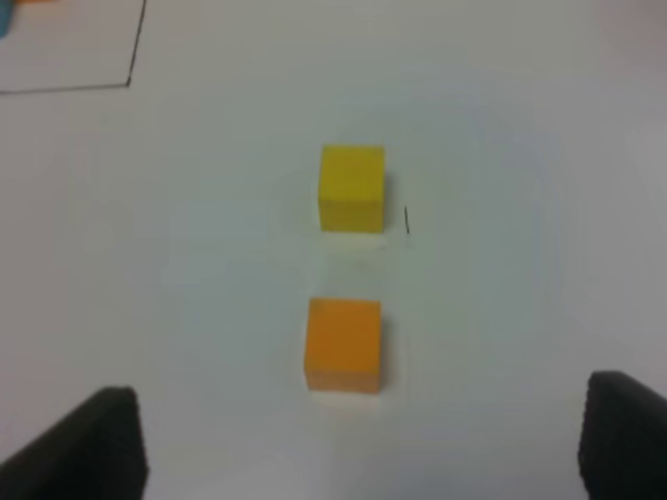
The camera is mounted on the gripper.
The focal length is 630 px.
quick q: the point at (x=397, y=291) under 0.6m from the cam? Answer: Yes
Quick one: depth of the point at (x=325, y=184) (metres)? Answer: 0.339m
distance the point at (x=207, y=338) and the point at (x=325, y=184)
In metres, please. Answer: 0.104m
